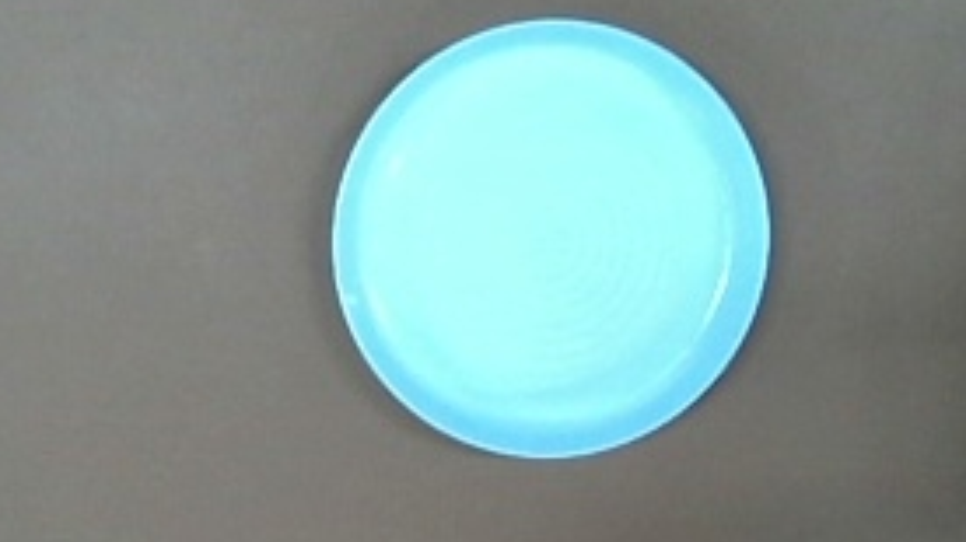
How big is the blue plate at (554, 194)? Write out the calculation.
Real size ≈ 18.4 cm
Edges: (551, 22), (551, 456)
Apparent size = 456 − 22 = 434 px
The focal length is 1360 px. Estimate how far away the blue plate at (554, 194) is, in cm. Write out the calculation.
Distance from the camera = focal length × real size / apparent size = 1360 × 18.4 / 434 = 57.7 cm
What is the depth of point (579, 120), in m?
0.577
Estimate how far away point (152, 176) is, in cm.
59.8
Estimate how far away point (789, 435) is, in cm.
61.0
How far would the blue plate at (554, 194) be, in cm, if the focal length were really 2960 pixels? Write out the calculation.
Distance from the camera = focal length × real size / apparent size = 2960 × 18.4 / 434 = 125.5 cm
